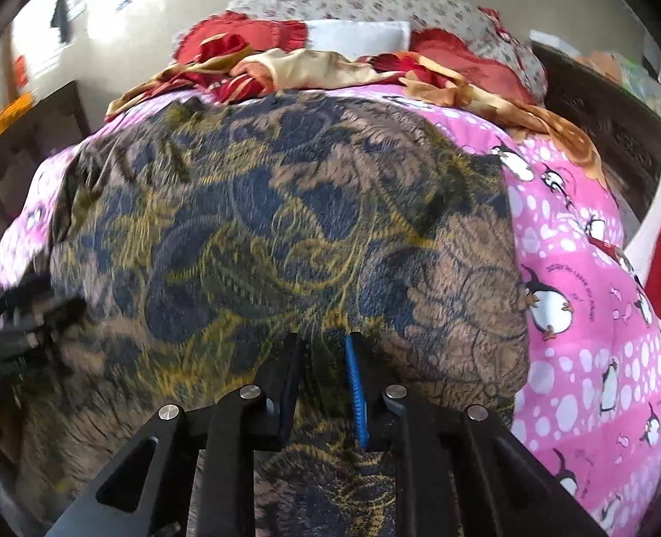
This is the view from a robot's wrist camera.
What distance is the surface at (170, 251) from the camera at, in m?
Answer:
Close to 0.147 metres.
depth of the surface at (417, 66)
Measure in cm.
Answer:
I'd say 29.5 centimetres.
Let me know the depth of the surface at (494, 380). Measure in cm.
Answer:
10.6 centimetres or so.
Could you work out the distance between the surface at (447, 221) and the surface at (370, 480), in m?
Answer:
Looks like 0.134 metres.
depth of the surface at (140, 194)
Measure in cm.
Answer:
Maybe 17.7 centimetres.
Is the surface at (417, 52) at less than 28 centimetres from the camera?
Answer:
No
